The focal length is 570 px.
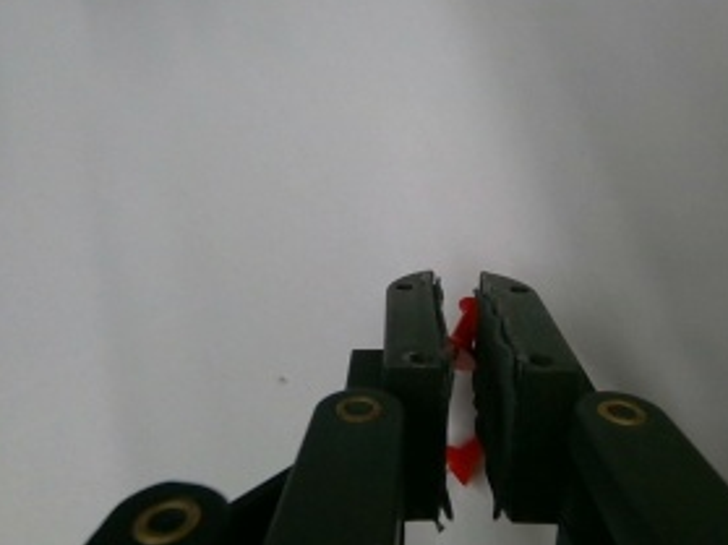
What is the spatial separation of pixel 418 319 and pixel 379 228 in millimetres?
49

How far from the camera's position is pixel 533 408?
0.231 ft

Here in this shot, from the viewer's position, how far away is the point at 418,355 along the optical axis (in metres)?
0.077

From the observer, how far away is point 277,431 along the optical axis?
0.125m

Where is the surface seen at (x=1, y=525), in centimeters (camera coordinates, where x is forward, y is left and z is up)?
(13.6, 8.4, -5.9)

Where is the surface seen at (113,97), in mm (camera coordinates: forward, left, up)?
(163, 70, 49)

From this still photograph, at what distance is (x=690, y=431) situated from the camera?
0.341 feet

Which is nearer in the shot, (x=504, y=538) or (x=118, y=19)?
(x=504, y=538)

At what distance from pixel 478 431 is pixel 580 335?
0.037 meters

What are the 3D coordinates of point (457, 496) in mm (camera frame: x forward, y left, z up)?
(97, -16, -39)

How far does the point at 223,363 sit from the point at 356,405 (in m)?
0.069

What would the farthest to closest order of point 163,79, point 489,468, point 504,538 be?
point 163,79, point 504,538, point 489,468

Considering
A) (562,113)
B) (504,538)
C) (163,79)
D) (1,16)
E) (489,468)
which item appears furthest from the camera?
(1,16)

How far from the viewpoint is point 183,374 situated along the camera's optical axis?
13.5 cm

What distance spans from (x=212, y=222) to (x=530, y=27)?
0.091 metres

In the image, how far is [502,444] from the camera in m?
0.077

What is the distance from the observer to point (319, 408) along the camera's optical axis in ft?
0.231

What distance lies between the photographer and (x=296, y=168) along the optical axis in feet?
0.464

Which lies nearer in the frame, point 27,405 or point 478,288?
point 478,288

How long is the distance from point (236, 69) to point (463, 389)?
0.355ft

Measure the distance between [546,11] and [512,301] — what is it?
85 mm

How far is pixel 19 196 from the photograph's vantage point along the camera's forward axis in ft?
0.530
